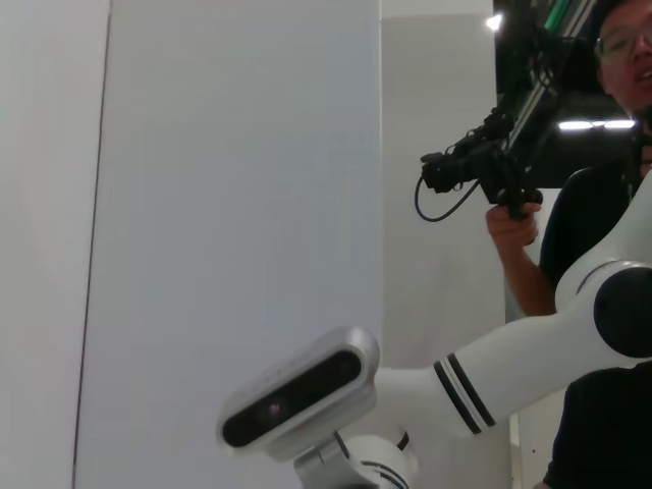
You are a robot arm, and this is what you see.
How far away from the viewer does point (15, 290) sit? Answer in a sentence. The scene depth at point (15, 290) is 66.6 centimeters.
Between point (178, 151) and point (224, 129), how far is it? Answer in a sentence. As the crow flies, point (224, 129) to point (178, 151) is 6.9 centimeters.
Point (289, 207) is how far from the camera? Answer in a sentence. The range from the camera to point (289, 207) is 82.0 centimeters.
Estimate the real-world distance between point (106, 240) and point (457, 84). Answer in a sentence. The Euclidean distance from point (106, 240) to point (457, 84) measures 138.2 centimeters.
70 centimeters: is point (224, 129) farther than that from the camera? yes
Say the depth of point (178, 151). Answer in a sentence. The camera's distance to point (178, 151) comes out to 84.8 centimeters.
